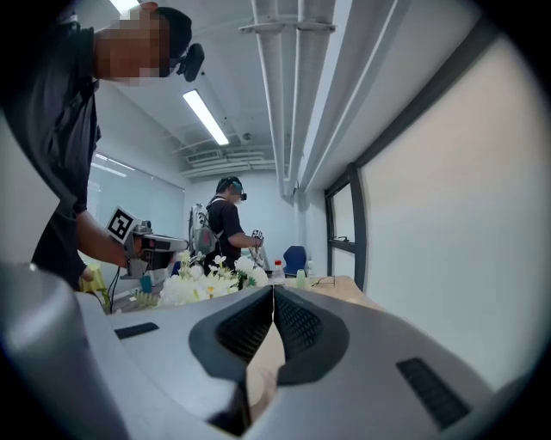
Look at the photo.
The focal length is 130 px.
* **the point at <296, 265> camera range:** 214.4 cm
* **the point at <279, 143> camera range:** 118.4 cm
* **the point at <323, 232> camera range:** 202.5 cm
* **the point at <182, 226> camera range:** 322.1 cm
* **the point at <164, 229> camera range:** 259.8 cm
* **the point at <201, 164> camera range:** 286.6 cm
